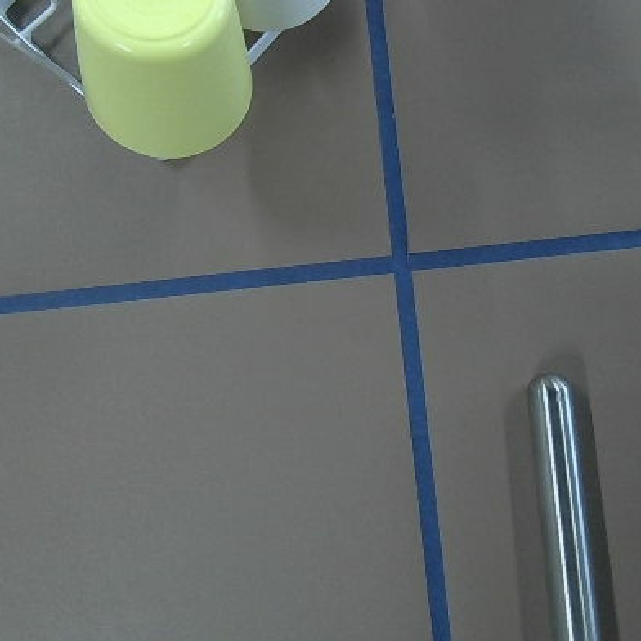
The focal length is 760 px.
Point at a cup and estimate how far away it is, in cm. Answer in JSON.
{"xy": [165, 72], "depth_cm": 28.5}
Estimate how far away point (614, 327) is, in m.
0.419
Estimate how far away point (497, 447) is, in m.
0.416
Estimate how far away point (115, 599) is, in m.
0.414
